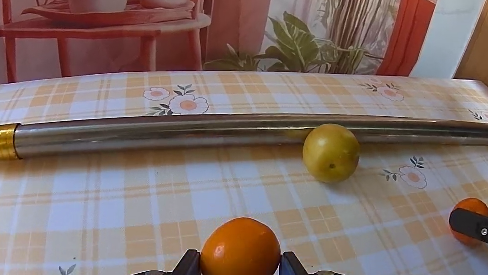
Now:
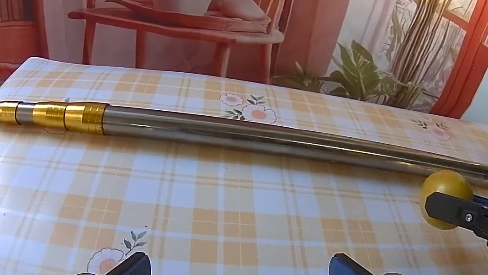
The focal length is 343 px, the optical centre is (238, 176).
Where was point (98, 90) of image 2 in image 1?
[13, 110]
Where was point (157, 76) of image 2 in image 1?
[75, 82]
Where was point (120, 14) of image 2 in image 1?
[38, 24]
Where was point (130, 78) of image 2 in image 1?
[46, 90]
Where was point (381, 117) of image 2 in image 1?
[325, 87]
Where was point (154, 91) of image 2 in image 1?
[71, 100]
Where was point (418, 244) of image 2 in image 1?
[391, 221]
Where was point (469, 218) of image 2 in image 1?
moved
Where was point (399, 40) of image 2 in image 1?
[333, 5]
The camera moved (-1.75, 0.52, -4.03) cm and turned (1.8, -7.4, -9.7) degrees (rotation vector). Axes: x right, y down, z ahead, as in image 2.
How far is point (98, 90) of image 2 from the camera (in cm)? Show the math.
Match in image 1: (13, 110)
Lens distortion: too large to triangulate
Depth ≈ 36.3 cm
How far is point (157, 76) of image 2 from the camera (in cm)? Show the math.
Match in image 1: (75, 82)
Lens distortion: too large to triangulate
Depth ≈ 41.0 cm
